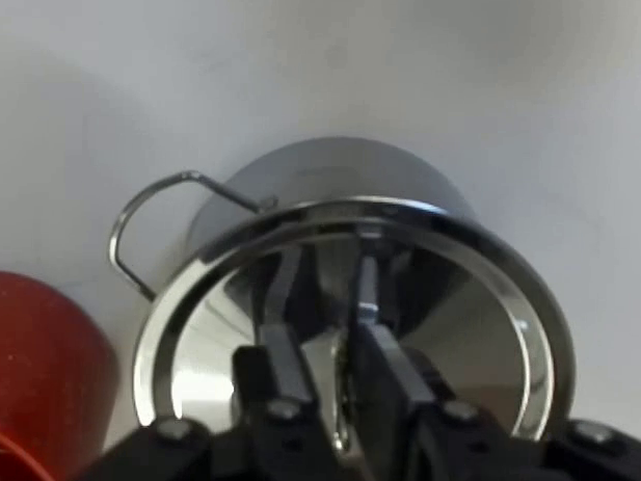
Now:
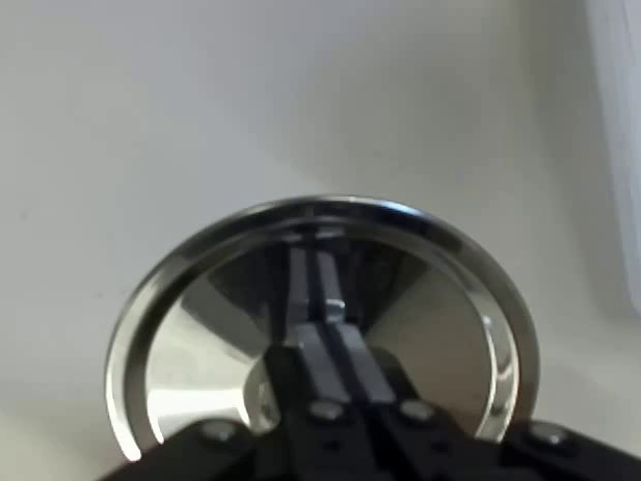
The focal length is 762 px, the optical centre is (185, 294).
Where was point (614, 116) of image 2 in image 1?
out of view
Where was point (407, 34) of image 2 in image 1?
out of view
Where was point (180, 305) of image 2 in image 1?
moved
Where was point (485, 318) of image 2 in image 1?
moved
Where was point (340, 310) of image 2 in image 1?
moved
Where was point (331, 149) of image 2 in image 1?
out of view
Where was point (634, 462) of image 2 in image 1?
on the gripper
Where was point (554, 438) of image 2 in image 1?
on the gripper
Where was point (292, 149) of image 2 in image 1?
out of view
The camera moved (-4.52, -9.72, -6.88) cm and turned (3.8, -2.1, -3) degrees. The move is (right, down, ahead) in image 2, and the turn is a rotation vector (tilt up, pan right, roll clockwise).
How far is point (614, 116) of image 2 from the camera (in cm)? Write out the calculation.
Match in image 1: out of view, so can't triangulate
Depth ≈ 22.7 cm
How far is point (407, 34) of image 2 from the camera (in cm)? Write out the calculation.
Match in image 1: out of view, so can't triangulate
Depth ≈ 23.2 cm
